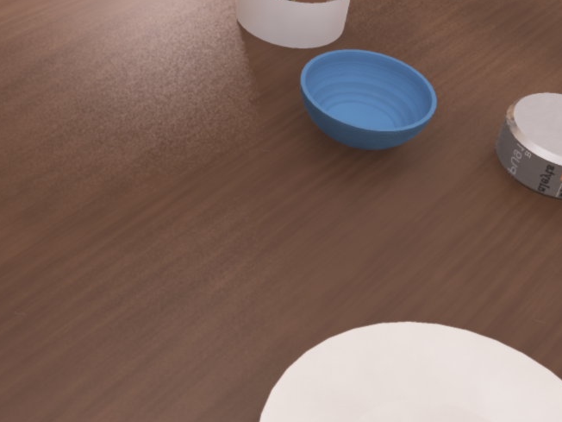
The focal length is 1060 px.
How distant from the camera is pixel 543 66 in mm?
854

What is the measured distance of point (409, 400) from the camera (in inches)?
22.37

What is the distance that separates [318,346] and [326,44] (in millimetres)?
331

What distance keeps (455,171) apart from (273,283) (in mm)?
179

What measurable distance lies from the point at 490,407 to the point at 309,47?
353mm

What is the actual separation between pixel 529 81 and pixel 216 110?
0.852 feet

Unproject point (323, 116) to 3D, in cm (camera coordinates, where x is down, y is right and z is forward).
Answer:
(-6.3, 2.8, 70.2)

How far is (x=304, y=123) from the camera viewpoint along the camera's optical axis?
74.7 centimetres

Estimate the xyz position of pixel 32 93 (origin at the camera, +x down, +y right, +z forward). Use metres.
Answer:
(-0.080, -0.169, 0.725)

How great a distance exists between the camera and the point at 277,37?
81.3cm

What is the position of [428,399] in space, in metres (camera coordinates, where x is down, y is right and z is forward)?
(0.102, 0.080, 0.571)

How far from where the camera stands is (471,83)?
819 mm

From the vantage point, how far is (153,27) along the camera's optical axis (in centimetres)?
80.9

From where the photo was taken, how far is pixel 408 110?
75.6cm

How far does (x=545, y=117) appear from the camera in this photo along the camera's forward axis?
736 mm

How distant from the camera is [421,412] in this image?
563mm

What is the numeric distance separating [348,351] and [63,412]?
5.99 inches
